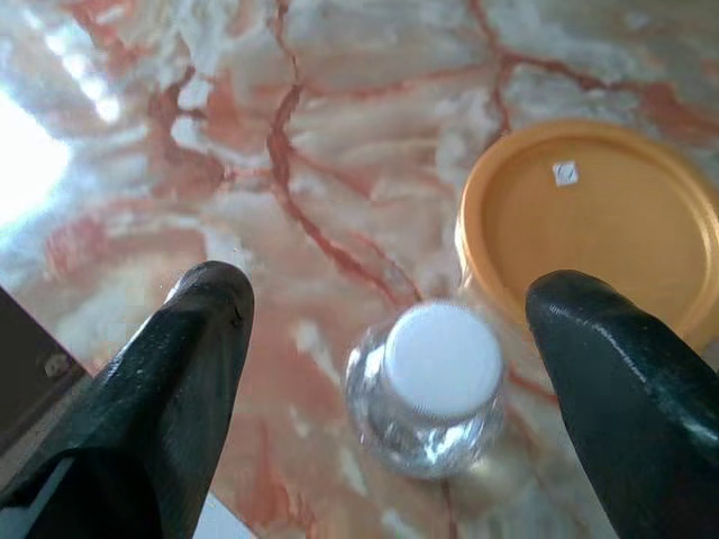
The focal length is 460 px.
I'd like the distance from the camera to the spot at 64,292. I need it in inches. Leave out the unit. 10.1
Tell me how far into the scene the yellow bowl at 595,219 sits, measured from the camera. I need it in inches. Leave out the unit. 8.4
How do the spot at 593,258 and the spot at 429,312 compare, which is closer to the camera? spot at 429,312
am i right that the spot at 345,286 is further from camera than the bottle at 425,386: Yes.
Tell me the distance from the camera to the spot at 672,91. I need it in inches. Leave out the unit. 12.1
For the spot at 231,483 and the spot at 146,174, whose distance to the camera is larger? spot at 146,174
